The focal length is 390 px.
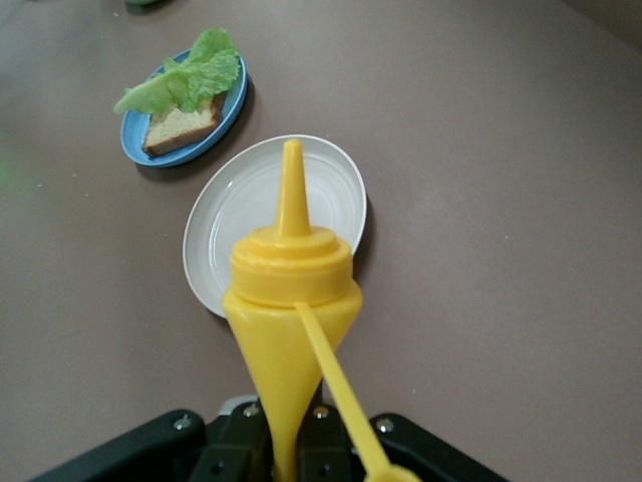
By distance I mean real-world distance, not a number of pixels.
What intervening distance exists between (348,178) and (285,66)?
0.22 metres

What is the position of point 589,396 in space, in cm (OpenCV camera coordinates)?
(17.3, 10.0, 25.1)

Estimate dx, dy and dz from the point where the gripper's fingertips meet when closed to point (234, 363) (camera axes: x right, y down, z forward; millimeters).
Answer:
(-72, 51, 193)

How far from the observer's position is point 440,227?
1.098ft

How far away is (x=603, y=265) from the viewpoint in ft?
0.91

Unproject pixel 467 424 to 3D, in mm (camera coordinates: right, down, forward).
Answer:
(101, 127, 269)

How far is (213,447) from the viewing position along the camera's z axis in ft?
0.31

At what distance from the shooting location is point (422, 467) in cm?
9.3

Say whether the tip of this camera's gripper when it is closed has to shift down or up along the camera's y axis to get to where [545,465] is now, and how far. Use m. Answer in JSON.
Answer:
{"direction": "down", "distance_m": 0.082}

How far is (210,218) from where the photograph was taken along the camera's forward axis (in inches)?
16.48

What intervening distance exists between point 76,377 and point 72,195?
0.906 ft

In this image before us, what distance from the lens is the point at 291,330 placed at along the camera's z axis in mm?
108

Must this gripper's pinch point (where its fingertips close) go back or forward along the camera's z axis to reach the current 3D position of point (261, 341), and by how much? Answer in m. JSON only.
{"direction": "back", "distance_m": 0.055}

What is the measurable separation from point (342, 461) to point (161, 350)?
35.3cm

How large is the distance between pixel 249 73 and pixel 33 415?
1.573 feet

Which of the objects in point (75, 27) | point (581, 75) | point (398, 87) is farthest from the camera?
point (75, 27)

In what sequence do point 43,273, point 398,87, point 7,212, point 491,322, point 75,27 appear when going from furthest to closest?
1. point 75,27
2. point 7,212
3. point 43,273
4. point 398,87
5. point 491,322

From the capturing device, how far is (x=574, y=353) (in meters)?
0.26

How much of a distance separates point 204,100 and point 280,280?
0.45 m

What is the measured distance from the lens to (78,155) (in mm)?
600

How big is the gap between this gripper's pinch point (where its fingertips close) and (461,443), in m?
0.17

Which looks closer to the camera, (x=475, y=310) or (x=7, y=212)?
(x=475, y=310)

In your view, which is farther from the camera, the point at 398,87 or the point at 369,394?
the point at 398,87

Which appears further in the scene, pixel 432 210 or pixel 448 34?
pixel 448 34

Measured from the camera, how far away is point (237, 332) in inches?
4.45

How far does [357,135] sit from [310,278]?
32.5 cm

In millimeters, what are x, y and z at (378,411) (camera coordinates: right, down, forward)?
(42, 128, 295)
